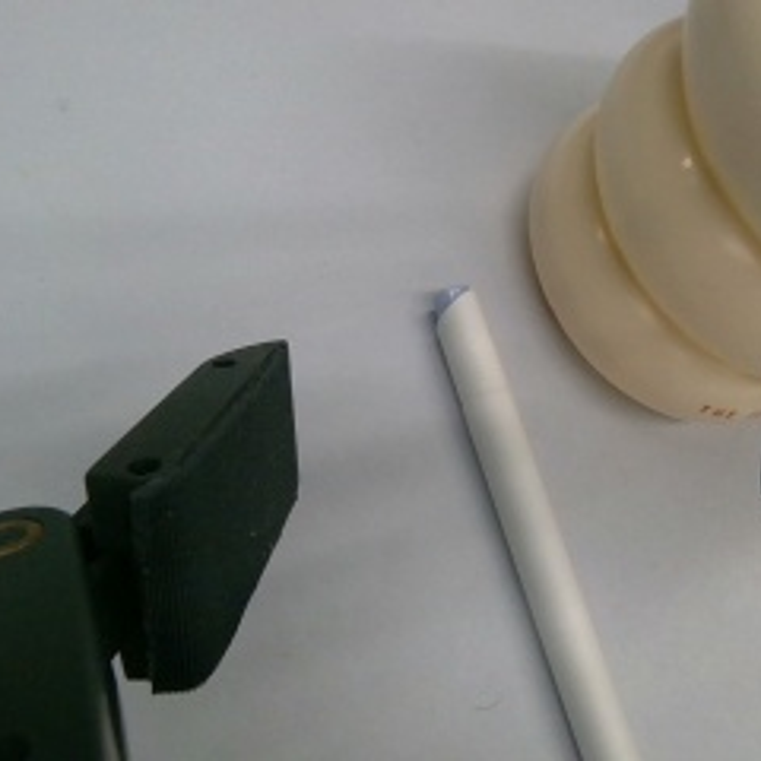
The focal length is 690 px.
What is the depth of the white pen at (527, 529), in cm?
16.6
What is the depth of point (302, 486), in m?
0.147
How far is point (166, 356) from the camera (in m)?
0.143
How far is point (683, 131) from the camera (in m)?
0.144
